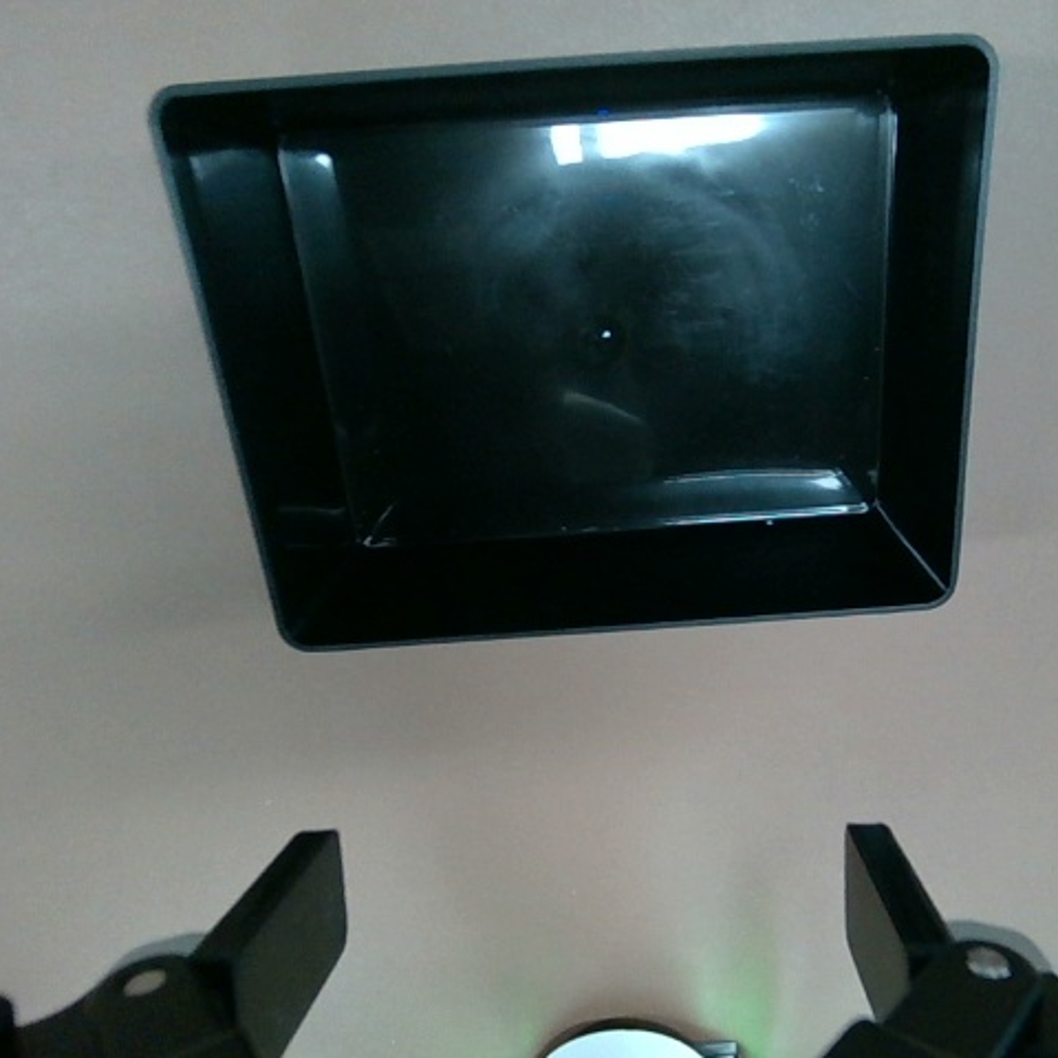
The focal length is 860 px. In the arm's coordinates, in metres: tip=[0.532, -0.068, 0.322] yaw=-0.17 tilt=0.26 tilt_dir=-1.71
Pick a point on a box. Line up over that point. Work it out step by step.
Box: pixel (602, 333)
Spot straight below the gripper: (620, 419)
Error right in the picture ≈ -0.008 m
Error up in the picture ≈ 0.047 m
Picture right, in the arm's axes = (cos(yaw), sin(yaw)) = (cos(-0.17), sin(-0.17)) = (0.986, -0.169)
Picture up, in the arm's axes = (-sin(yaw), cos(yaw)) = (0.169, 0.986)
Move = error right · picture right + error up · picture up = -0.008 · (0.986, -0.169) + 0.047 · (0.169, 0.986) = (0.000, 0.048) m
Goal = tip + move = (0.532, -0.068) + (0.000, 0.048) = (0.532, -0.020) m
Length of the move = √(0.000² + 0.048²) = 0.048 m
Lined up to begin with (within 0.02 m)? 0.048 ≥ 0.02, so no
